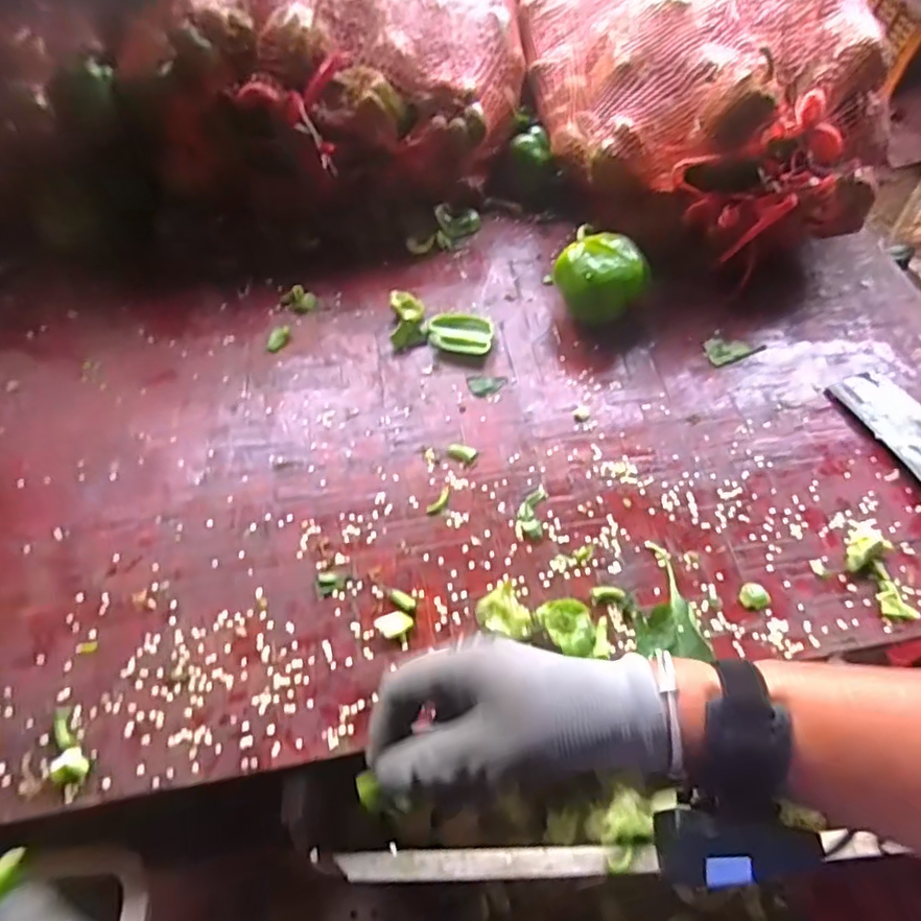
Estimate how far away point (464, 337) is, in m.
0.63
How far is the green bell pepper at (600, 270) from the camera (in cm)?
65.2
